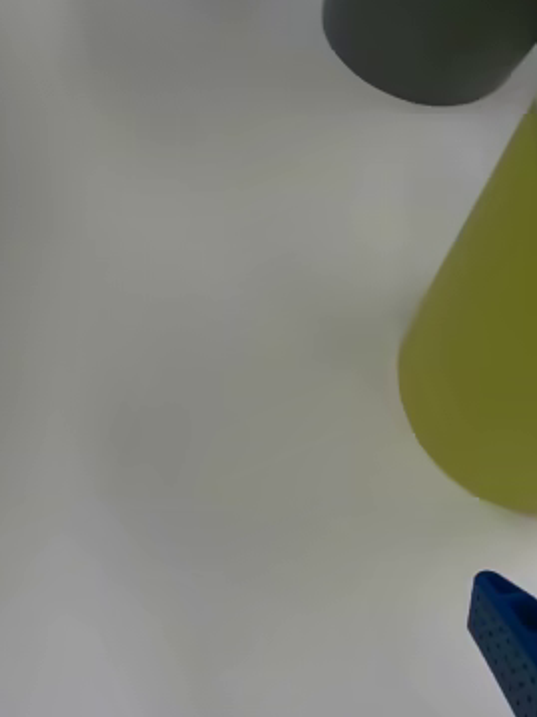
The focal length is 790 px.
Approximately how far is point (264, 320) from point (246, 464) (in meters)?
0.098

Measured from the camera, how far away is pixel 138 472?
1.466 feet

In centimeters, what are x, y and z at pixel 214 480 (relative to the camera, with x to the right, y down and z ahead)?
(-3.2, 7.1, 45.6)

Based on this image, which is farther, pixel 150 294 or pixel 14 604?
pixel 150 294

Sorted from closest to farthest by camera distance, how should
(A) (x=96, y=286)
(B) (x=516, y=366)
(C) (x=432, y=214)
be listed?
(B) (x=516, y=366) < (A) (x=96, y=286) < (C) (x=432, y=214)

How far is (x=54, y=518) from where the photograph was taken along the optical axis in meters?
0.425

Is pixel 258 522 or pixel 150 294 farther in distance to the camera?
pixel 150 294

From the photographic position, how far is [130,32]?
590mm

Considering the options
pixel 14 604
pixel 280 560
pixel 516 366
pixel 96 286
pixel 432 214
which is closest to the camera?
pixel 516 366

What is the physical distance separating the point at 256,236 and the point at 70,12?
9.20 inches

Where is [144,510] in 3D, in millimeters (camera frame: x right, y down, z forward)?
(-70, 86, 438)

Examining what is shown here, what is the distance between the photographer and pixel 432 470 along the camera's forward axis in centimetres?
48.6

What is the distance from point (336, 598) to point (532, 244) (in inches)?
8.90

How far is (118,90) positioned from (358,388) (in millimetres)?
276

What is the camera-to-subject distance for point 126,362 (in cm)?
47.5

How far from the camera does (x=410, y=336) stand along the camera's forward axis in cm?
48.9

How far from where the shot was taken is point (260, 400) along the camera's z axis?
1.588ft

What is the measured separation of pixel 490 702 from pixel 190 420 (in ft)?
0.741

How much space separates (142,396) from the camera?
1.535 feet

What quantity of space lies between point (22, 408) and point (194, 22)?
34.2 centimetres

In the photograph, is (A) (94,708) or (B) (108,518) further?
(B) (108,518)

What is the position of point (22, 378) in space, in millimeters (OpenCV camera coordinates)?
(-145, 12, 454)

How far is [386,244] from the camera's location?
554mm
